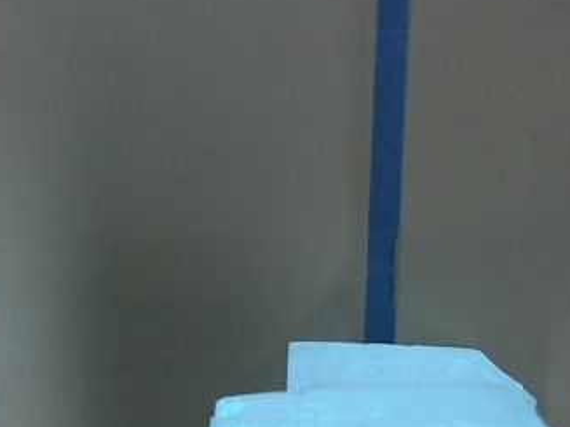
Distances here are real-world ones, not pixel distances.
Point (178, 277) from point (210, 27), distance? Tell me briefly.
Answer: Best guess: 7.6 centimeters.
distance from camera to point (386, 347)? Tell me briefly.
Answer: The camera is 24.6 centimeters from point (386, 347).
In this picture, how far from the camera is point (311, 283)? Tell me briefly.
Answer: I'd say 25.1 centimeters.
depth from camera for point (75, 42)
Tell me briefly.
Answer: Maybe 24.6 centimeters.
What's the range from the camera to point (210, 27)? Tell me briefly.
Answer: 24.7 centimeters, roughly.
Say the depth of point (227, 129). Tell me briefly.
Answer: Maybe 24.8 centimeters.
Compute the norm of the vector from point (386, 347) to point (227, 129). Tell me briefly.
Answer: Straight line: 8.2 centimeters.
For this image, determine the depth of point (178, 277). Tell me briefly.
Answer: Depth: 25.1 centimeters.
